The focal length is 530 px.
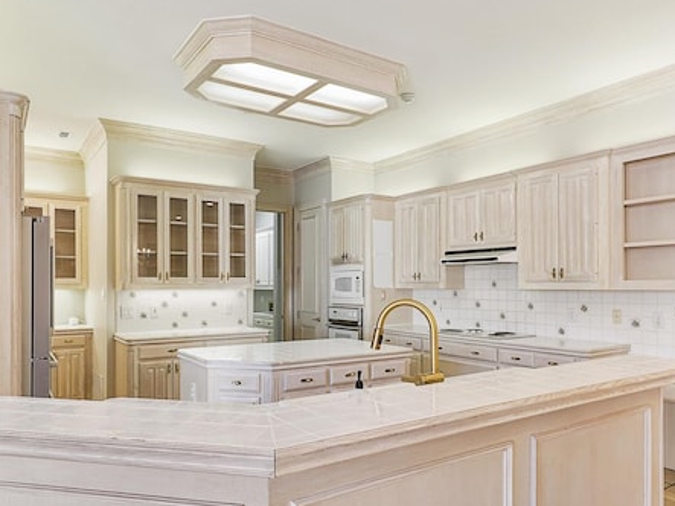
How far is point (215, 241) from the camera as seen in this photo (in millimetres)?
5493

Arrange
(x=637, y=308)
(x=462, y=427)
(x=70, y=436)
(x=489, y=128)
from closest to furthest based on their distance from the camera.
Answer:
(x=70, y=436) → (x=462, y=427) → (x=637, y=308) → (x=489, y=128)

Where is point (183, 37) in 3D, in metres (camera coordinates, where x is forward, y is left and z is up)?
(3.32, 0.95, 1.32)

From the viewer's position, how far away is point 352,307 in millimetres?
6113

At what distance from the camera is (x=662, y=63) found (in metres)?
3.75

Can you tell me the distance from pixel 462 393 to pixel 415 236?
429 centimetres

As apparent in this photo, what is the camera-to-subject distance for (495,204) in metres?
4.86

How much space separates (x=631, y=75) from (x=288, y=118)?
8.44 ft

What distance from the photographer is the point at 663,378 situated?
2004 mm

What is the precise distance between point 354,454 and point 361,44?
2834 millimetres

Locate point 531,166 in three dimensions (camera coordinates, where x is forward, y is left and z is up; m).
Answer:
(4.51, -1.64, 0.73)

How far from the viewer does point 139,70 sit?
3871 mm

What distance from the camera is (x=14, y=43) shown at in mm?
3461

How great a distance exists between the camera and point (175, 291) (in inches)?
216

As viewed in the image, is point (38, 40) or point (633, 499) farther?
point (38, 40)

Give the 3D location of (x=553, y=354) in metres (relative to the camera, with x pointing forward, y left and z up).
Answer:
(3.98, -1.64, -0.77)

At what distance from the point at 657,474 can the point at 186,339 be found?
3.91 meters

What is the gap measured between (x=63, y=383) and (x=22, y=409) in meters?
4.46

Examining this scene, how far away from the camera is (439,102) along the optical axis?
180 inches

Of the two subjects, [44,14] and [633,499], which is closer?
[633,499]

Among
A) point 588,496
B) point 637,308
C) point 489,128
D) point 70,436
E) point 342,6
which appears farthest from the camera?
point 489,128

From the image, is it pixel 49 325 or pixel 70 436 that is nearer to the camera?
pixel 70 436

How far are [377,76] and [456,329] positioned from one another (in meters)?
2.89
